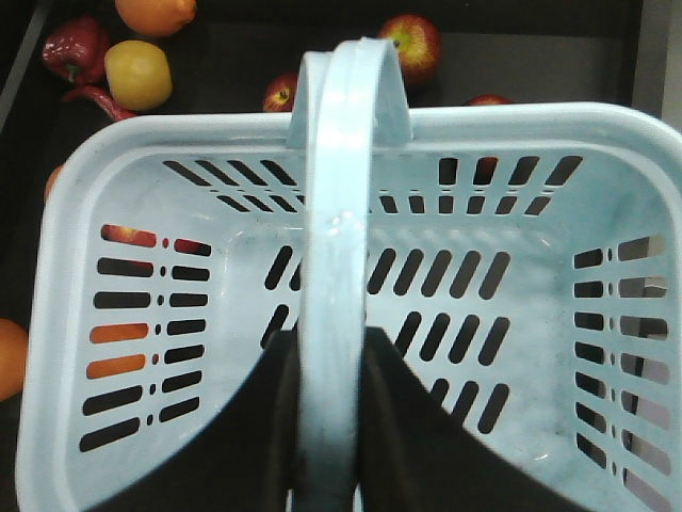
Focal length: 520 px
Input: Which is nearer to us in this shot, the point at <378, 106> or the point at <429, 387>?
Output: the point at <378, 106>
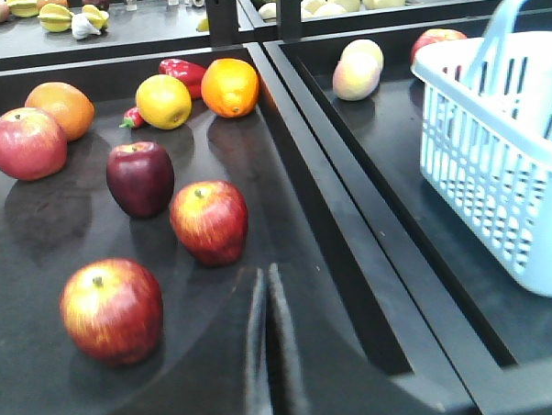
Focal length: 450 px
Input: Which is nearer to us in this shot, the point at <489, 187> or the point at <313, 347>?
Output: the point at <313, 347>
